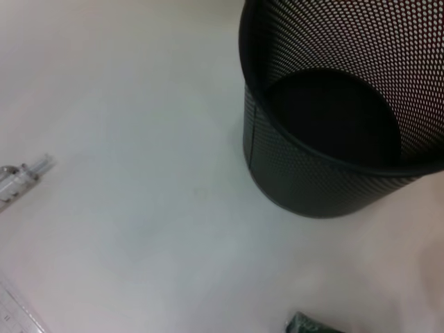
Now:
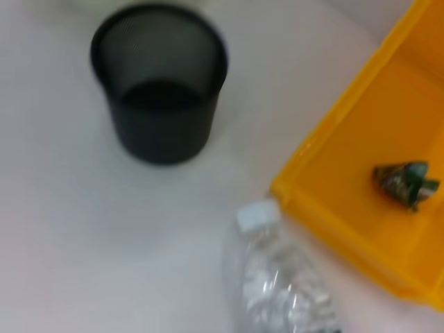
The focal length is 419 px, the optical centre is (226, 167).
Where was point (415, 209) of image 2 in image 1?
out of view
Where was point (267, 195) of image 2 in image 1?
out of view
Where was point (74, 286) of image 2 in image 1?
out of view
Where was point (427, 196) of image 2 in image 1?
out of view
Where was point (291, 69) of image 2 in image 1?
out of view
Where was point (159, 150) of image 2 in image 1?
[341, 203]
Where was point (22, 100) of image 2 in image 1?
[111, 113]
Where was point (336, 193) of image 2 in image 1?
out of view
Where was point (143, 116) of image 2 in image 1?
[360, 174]
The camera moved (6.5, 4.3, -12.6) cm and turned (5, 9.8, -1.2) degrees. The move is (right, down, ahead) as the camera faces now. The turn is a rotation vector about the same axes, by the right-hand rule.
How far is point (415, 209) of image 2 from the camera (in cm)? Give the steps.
Match in image 1: out of view, so can't triangulate
Depth by eye ≈ 35.2 cm
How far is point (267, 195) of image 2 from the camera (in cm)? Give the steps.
Match in image 1: out of view, so can't triangulate
Depth by eye ≈ 34.4 cm
